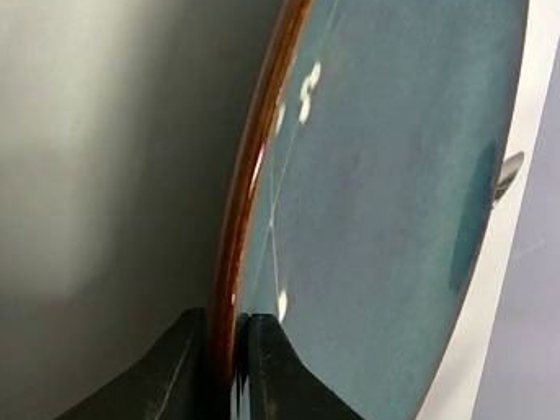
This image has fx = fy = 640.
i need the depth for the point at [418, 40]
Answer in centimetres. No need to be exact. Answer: 21
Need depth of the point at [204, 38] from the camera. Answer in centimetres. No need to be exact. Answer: 13
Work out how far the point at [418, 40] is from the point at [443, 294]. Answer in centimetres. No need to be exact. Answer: 12
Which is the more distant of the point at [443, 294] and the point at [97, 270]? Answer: point at [443, 294]
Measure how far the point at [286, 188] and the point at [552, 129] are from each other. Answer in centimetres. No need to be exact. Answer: 45
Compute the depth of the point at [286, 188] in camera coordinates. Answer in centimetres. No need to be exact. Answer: 16
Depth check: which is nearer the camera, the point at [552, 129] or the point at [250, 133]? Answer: point at [250, 133]
